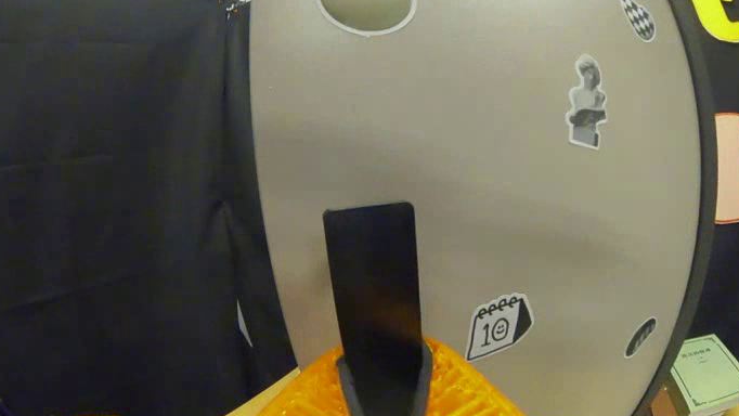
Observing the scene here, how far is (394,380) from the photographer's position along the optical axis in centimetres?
12.4

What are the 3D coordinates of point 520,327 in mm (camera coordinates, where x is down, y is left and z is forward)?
(80, -87, 178)

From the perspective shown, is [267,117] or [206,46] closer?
[267,117]

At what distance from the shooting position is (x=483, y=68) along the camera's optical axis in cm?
15.2

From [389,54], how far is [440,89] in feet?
0.097

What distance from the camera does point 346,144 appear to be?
0.142m

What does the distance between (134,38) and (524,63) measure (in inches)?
24.51

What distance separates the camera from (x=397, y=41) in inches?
5.56

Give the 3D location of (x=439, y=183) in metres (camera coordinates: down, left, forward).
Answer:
(-0.012, -0.031, 0.152)

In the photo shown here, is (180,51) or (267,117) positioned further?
(180,51)

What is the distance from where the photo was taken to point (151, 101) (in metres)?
0.475

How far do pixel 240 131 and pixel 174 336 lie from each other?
1.412ft

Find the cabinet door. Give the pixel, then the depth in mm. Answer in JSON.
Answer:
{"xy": [478, 158], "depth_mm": 156}

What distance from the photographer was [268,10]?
0.126 metres

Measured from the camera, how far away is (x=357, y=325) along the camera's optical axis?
12.0 cm

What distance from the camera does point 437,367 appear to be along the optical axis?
0.115 metres

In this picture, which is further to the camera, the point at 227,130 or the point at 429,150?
the point at 227,130

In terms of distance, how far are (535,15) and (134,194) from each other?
0.586m
